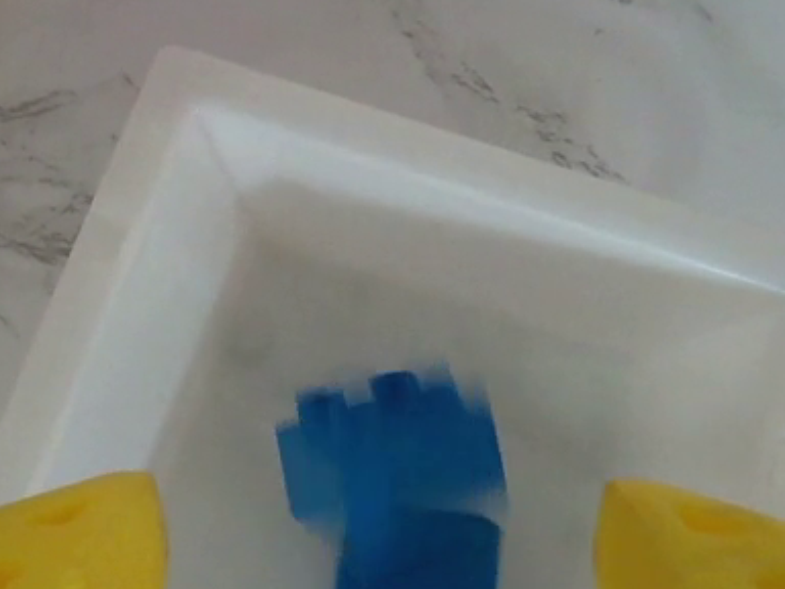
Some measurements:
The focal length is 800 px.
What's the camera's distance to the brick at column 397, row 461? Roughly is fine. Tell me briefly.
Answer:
I'd estimate 141 millimeters.
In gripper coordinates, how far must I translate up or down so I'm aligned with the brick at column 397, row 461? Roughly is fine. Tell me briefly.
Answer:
The gripper should go 26 millimeters down.
